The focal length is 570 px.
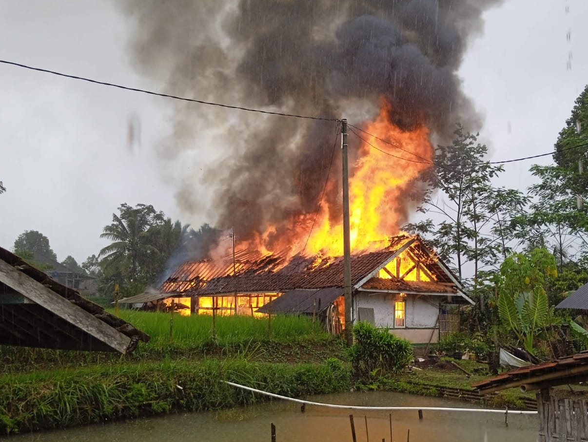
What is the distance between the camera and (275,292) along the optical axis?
24.0 m

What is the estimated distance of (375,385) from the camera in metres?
15.6

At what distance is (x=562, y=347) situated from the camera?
16777 mm

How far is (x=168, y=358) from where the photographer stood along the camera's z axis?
45.6 ft

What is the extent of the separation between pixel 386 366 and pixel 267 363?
3795mm

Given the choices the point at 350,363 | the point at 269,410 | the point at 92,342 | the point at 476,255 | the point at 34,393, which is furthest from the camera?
the point at 476,255

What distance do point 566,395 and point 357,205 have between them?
15.1 metres

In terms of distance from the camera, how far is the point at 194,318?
17.2 metres

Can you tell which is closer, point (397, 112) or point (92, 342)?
point (92, 342)

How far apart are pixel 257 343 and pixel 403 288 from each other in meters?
7.84

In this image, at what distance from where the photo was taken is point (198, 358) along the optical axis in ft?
49.5

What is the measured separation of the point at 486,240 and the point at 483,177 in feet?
9.97

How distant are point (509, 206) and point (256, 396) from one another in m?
18.1

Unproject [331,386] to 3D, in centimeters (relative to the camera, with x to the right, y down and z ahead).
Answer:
(101, 444, 1515)

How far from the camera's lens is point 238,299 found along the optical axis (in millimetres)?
25964

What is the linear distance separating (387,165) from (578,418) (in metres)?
22.3

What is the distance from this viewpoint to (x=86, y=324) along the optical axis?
3.66 metres

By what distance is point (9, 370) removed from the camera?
12.4 meters

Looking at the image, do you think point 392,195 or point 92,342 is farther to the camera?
point 392,195

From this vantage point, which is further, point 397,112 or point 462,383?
point 397,112

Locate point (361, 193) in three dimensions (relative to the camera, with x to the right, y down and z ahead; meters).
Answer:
(3.18, -1.28, 26.61)

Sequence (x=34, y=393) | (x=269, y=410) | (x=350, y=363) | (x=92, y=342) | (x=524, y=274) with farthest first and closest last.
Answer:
(x=524, y=274)
(x=350, y=363)
(x=269, y=410)
(x=34, y=393)
(x=92, y=342)

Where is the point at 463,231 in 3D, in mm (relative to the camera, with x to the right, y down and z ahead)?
(8144, 483, 26767)
